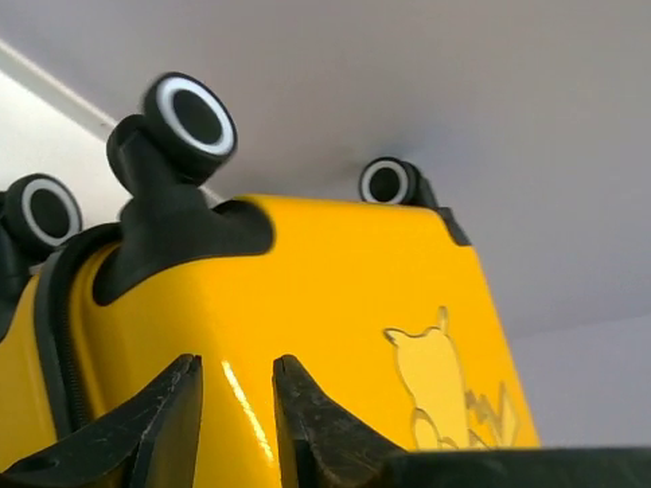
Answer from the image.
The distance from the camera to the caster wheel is 25.8 centimeters.
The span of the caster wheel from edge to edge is 5.1 centimeters.
